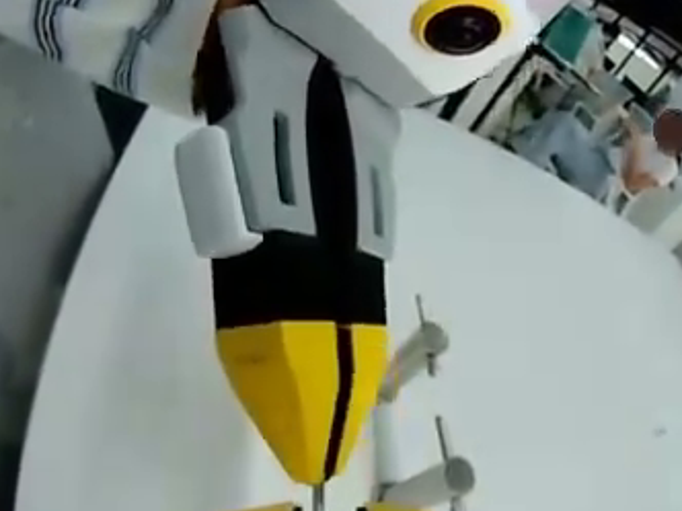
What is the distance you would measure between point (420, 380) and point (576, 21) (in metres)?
1.881

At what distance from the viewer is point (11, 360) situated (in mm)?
186

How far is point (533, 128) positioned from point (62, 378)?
206.6cm

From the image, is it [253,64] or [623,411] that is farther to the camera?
[623,411]

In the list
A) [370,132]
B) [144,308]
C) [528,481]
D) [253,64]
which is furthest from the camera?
[528,481]

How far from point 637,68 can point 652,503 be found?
5.774 m

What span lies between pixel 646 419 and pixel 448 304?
294 millimetres

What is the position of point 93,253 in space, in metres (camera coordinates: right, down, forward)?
(-0.155, -0.006, 0.242)

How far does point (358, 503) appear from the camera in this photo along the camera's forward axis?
0.680ft

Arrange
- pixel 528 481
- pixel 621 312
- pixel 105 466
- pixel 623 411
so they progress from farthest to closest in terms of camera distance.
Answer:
pixel 621 312
pixel 623 411
pixel 528 481
pixel 105 466

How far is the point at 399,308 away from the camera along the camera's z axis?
319 millimetres

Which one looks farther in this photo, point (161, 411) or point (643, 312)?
point (643, 312)

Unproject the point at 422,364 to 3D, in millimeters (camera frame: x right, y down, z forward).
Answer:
(44, 57, 223)

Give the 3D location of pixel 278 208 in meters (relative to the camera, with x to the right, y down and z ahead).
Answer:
(-0.015, -0.012, 0.104)

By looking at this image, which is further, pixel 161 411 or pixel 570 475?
pixel 570 475

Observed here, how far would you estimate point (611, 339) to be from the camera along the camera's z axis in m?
0.443

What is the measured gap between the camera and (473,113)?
199.1 cm

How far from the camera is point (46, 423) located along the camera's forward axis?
0.166m

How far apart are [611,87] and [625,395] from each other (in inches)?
116.90

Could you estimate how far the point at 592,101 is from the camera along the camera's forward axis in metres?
2.440

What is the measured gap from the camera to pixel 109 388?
19.4 centimetres

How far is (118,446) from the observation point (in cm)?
17.6

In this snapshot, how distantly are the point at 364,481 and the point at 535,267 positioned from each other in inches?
13.13
